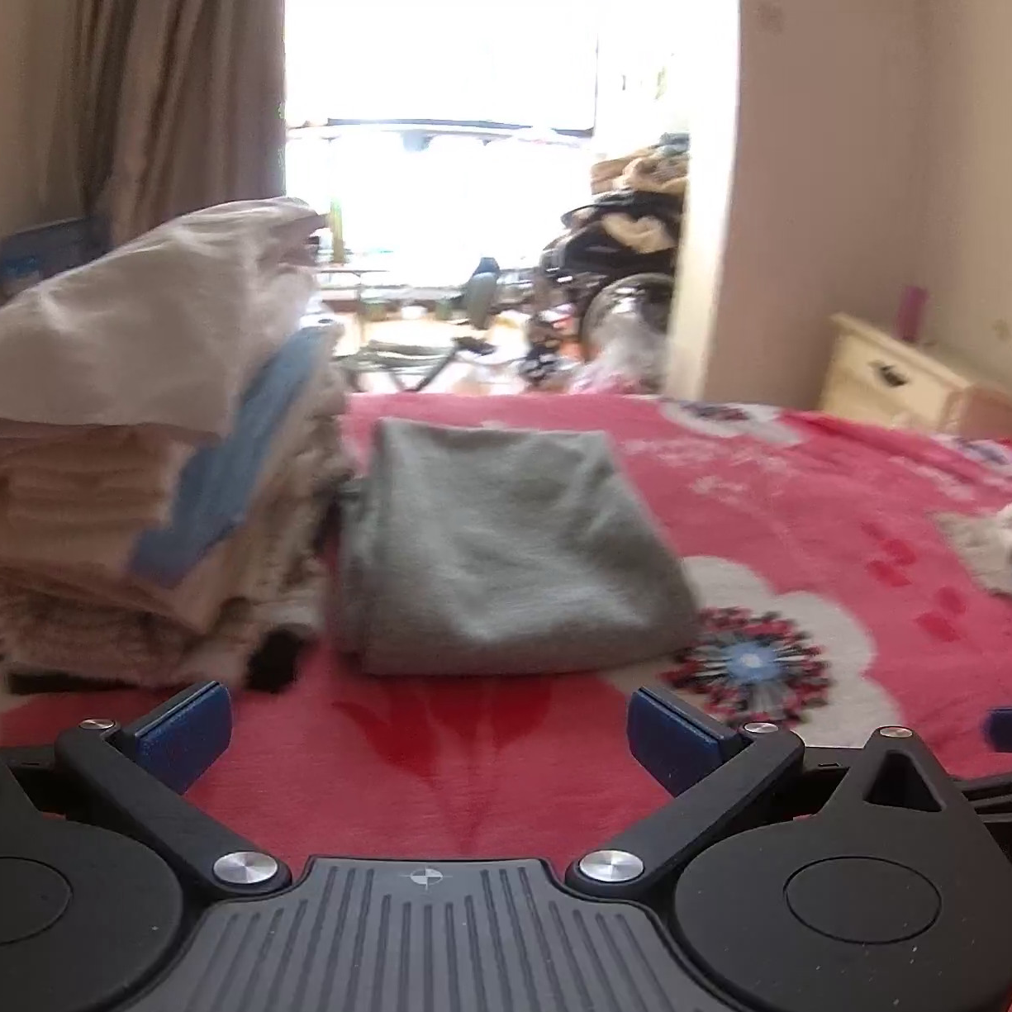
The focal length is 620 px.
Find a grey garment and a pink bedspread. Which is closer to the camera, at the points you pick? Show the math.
Grey garment: pixel (488, 549), depth ~ 42.5 cm
Pink bedspread: pixel (800, 516), depth ~ 54.8 cm
Compare the depths: 42.5 < 54.8
Closer to the camera: grey garment
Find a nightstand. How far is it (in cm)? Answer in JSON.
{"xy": [882, 378], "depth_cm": 123.3}
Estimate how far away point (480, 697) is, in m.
0.358
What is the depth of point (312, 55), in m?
2.318
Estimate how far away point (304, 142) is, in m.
2.579
